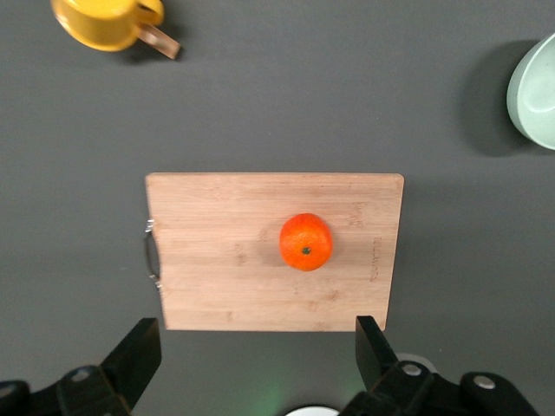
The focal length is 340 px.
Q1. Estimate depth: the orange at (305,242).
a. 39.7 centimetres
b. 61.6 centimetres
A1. a

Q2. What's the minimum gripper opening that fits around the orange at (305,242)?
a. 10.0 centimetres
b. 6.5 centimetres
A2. b

